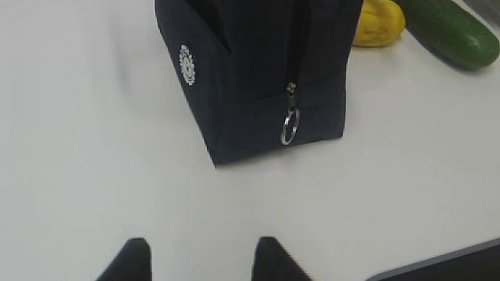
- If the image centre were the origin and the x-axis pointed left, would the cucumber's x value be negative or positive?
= negative
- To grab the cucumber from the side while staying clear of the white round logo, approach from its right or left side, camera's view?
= right
